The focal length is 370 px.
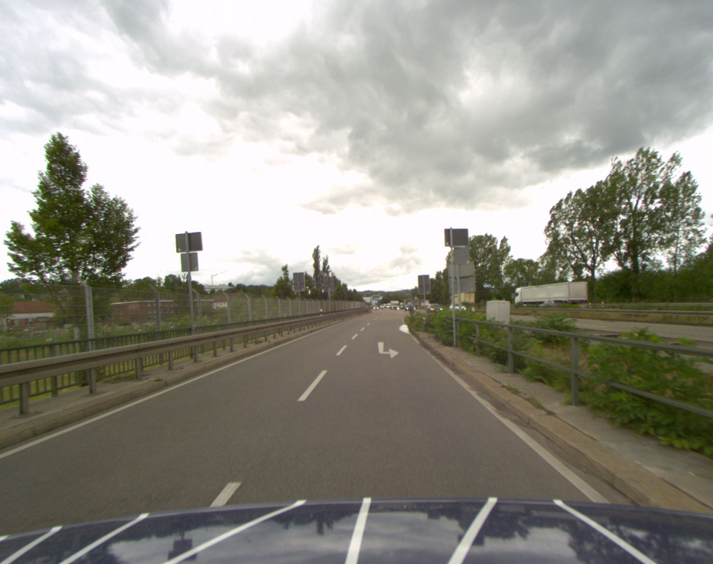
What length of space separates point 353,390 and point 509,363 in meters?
3.19

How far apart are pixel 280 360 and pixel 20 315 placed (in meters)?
7.03

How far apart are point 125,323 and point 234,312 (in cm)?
678

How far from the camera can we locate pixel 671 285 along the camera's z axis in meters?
59.6

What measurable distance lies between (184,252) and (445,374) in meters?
8.74

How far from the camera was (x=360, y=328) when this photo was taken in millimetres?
27079

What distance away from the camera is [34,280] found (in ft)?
27.6

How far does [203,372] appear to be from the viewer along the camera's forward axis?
9.88 m

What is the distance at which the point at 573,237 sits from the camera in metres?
69.3

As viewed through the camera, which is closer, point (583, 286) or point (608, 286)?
point (583, 286)

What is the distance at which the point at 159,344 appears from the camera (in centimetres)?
1057

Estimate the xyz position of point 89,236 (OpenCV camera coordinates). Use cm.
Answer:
(-604, -98, 874)

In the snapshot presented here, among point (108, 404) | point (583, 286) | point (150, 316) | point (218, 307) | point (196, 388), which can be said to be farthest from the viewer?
point (583, 286)

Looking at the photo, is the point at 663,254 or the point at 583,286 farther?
the point at 663,254

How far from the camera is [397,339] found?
18.8 meters

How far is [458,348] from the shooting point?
11381mm

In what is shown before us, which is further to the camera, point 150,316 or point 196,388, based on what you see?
point 150,316

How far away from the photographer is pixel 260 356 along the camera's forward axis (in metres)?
13.6

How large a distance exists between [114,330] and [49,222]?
2747 mm

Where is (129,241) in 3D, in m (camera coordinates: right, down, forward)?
(-5.60, -0.95, 9.50)

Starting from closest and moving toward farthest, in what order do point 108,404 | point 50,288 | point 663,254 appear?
1. point 108,404
2. point 50,288
3. point 663,254

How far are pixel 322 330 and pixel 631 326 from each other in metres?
19.6

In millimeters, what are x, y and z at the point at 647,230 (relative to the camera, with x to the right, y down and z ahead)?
(40382, -6869, 50894)
